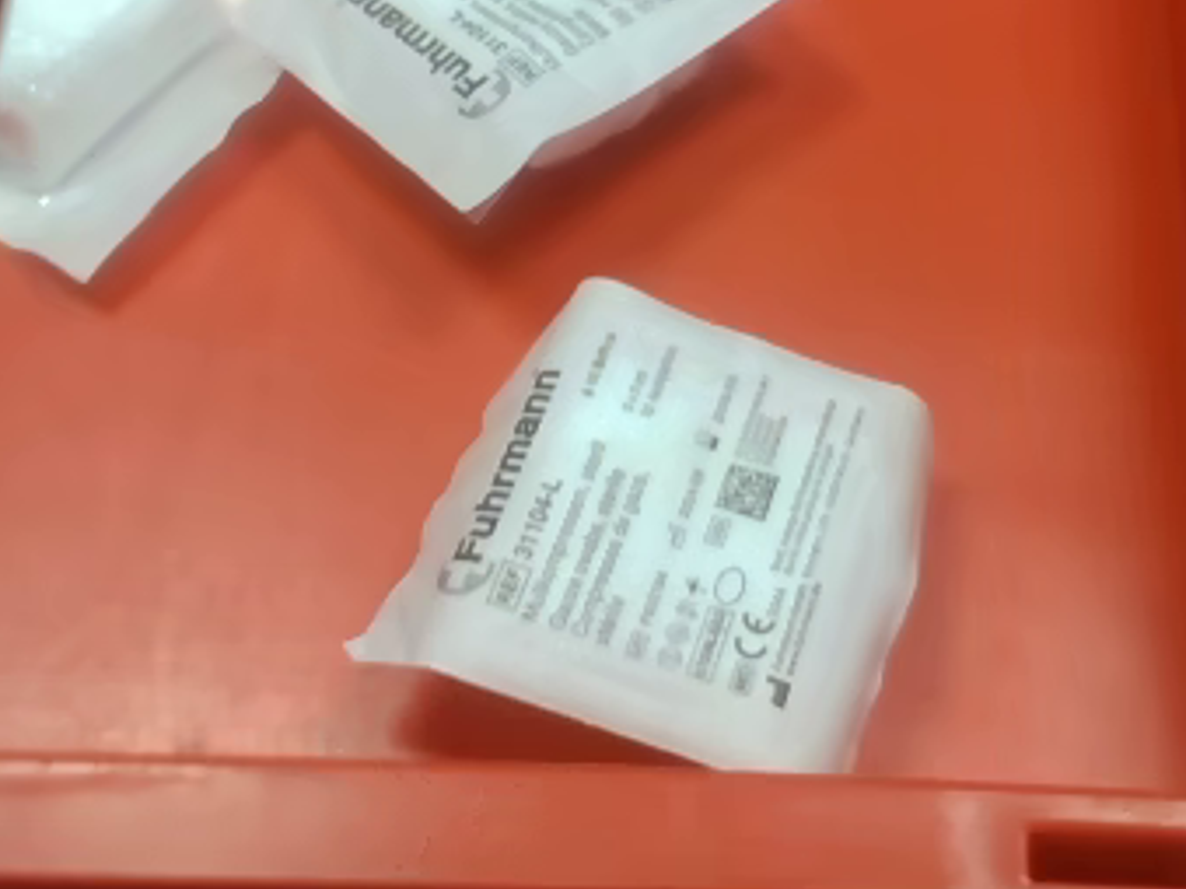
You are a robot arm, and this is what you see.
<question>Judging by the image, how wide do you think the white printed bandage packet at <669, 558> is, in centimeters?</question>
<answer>7.4 cm</answer>
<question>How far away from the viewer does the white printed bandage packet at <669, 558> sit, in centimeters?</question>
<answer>32.9 cm</answer>
